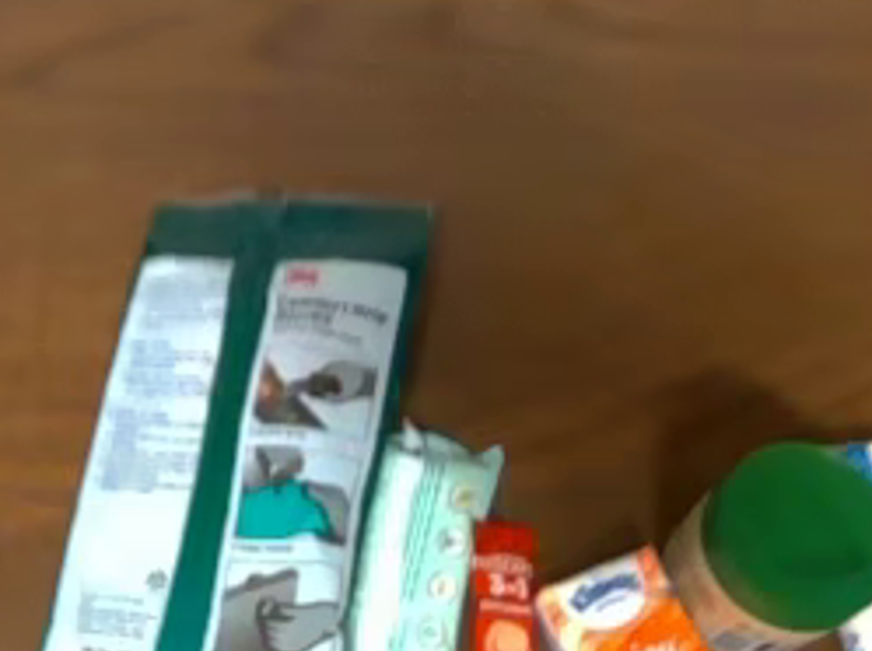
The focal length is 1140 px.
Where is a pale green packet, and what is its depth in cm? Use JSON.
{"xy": [439, 477], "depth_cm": 47.9}
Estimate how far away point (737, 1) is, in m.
0.646
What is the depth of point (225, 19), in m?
0.634
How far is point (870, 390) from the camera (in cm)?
52.9
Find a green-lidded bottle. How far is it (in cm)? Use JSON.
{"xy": [782, 547], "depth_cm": 40.6}
